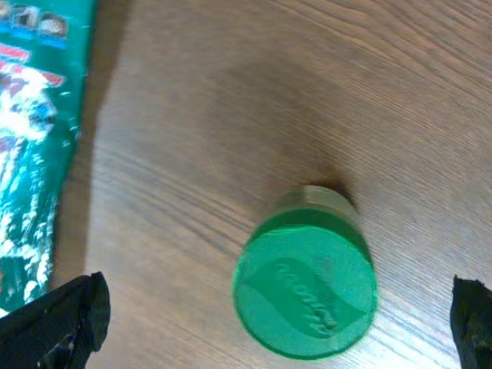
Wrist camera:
Going left to right through the image, is the green packet at x=5, y=18 the first of the green packet at x=5, y=18 and the green-lidded jar you would count?
1. no 2. yes
Answer: 2
An arm moving in from the image's right side grabs the first object it reaches horizontally. Which is it, the green packet at x=5, y=18 or the green-lidded jar?
1. the green packet 2. the green-lidded jar
Answer: 2
